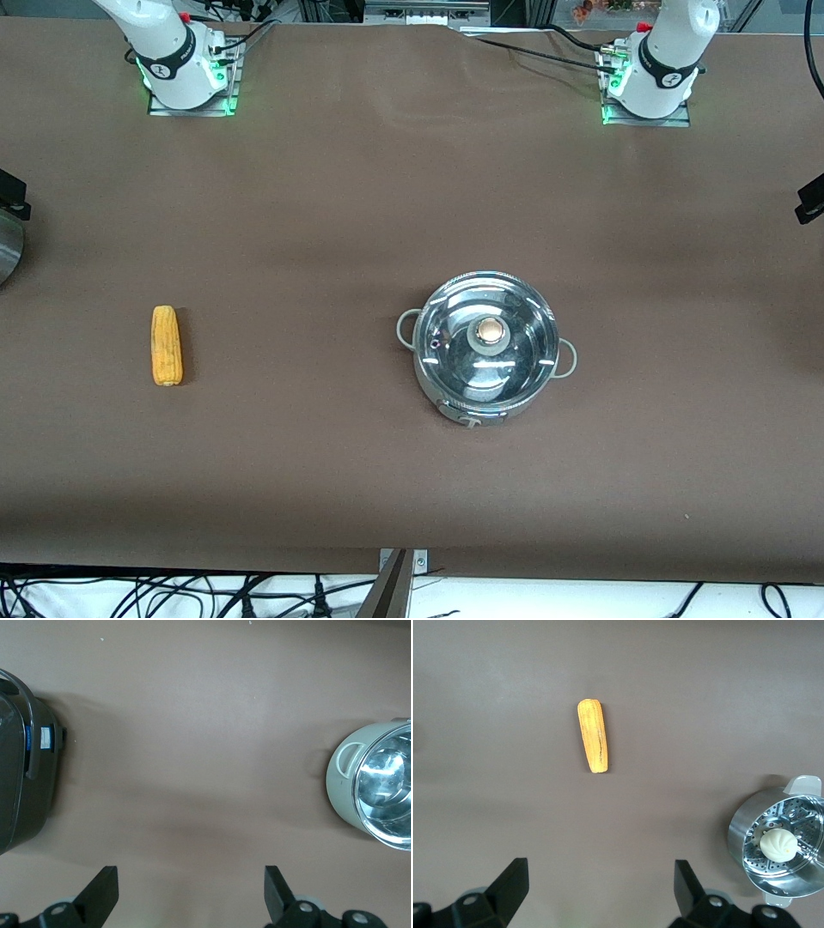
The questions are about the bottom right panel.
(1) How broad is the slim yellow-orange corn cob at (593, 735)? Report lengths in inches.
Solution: About 2.0 inches
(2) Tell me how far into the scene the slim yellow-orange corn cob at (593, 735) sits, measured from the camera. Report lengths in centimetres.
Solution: About 51.0 centimetres
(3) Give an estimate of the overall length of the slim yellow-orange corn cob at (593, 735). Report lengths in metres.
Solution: About 0.154 metres
